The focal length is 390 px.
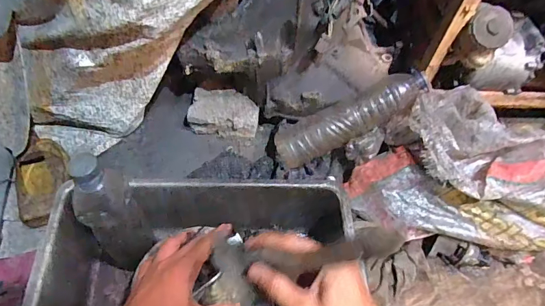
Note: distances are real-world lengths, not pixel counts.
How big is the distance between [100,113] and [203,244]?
0.556 m

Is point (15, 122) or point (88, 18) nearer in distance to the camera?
point (88, 18)

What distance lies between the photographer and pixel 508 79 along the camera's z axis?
845mm

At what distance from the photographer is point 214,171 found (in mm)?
841

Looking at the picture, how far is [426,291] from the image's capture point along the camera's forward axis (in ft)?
2.383

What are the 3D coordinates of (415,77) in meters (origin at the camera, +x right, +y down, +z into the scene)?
(0.271, -0.142, 0.789)

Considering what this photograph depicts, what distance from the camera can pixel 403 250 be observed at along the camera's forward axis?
29.18 inches

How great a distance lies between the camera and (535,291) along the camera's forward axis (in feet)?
2.495

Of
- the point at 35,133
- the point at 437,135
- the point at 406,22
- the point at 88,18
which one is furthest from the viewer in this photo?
the point at 406,22

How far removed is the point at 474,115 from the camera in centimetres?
77.2

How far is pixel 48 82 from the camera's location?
2.242 ft

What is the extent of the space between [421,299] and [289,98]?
18.52 inches

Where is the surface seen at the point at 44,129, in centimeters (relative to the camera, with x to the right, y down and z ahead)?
(-52.6, -5.6, 84.0)

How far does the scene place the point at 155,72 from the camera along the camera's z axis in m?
0.788

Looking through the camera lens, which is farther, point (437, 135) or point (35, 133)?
point (35, 133)

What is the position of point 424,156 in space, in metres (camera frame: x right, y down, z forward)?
(0.271, 0.009, 0.733)

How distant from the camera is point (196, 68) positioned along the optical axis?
81.6 cm

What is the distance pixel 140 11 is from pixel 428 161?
544 mm

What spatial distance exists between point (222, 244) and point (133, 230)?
0.716ft

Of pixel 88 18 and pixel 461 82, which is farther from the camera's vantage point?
pixel 461 82

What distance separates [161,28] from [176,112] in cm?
39.2

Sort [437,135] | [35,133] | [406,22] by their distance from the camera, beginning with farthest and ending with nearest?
[406,22] > [35,133] > [437,135]

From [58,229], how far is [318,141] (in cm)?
52.7
